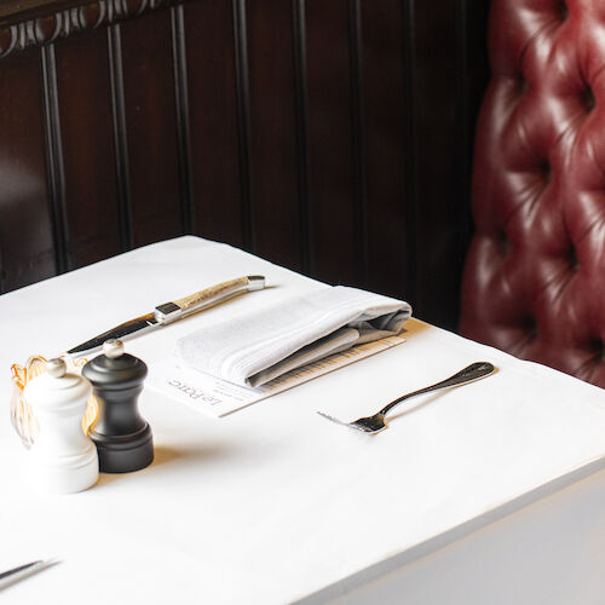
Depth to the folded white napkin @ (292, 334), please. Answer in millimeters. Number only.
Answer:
1136
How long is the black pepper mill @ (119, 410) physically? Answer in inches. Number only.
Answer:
3.4
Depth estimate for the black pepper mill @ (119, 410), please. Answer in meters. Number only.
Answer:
0.983
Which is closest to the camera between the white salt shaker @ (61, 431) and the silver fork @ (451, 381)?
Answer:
white salt shaker
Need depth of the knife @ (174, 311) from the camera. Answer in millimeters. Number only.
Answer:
1240
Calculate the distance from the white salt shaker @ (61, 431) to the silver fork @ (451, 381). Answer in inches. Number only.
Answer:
11.9
